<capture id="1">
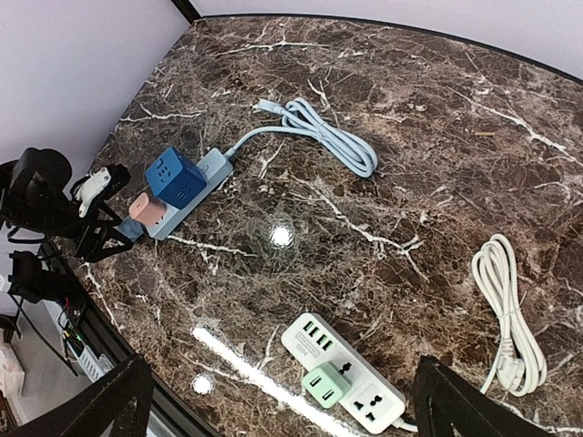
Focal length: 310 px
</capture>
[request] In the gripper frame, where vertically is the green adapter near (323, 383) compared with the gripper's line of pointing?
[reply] down: 16.4 cm
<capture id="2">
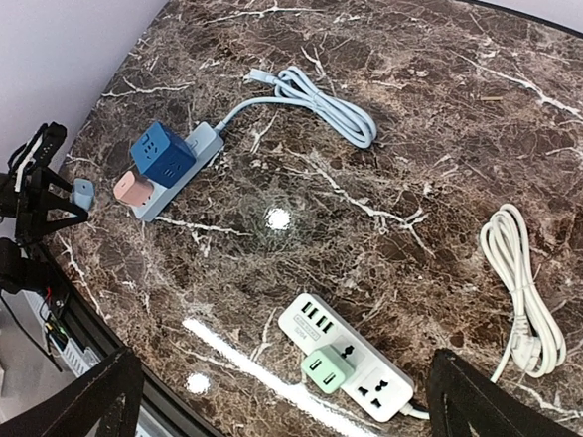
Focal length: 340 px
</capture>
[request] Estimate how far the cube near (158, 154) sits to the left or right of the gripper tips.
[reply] left: 16.3 cm
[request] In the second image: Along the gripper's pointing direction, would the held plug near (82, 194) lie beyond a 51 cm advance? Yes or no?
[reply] no
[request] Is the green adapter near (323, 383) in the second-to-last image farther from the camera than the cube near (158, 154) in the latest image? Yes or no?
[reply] no
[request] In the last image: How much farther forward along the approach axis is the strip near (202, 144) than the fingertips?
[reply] 39.3 cm
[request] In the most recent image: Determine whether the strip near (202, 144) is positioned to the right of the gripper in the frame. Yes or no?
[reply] no
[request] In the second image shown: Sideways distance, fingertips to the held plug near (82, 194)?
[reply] left: 27.1 cm
